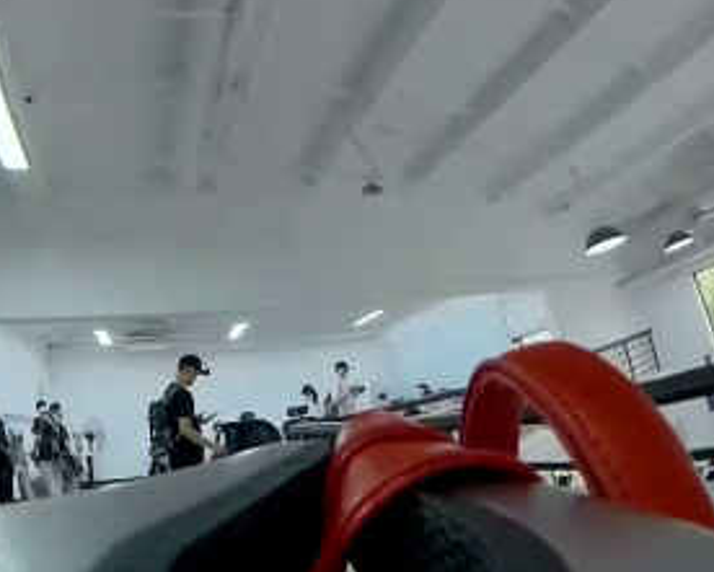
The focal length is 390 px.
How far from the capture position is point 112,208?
354.4 centimetres

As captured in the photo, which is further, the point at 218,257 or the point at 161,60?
the point at 218,257

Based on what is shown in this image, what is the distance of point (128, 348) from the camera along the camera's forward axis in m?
7.160

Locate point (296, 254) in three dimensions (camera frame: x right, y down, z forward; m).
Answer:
(-0.689, -0.348, 4.377)

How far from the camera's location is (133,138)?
3068 millimetres

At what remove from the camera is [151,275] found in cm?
357.4

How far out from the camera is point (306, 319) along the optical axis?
7778mm

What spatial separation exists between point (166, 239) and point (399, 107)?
9.257ft

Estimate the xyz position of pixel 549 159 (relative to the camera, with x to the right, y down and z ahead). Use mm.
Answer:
(2765, -1761, 5086)

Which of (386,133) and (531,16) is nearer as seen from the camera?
(531,16)

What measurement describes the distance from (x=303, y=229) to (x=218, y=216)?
100.3 cm

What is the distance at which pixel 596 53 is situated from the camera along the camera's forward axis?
11.353 feet

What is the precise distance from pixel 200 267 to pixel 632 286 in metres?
7.995

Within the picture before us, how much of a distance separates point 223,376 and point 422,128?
568.8 cm

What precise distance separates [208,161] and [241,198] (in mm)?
806

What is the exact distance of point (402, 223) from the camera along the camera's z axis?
205.27 inches

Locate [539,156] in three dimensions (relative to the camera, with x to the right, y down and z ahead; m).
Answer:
(2.666, -1.835, 5.205)

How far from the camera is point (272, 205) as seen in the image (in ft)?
14.450

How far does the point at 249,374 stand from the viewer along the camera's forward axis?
24.467ft

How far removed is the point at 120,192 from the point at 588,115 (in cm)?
577.2

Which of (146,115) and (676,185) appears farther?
(676,185)

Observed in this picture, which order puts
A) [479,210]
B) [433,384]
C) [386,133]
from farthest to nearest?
1. [433,384]
2. [479,210]
3. [386,133]

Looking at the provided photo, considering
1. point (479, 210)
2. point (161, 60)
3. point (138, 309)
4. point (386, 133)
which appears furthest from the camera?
point (479, 210)
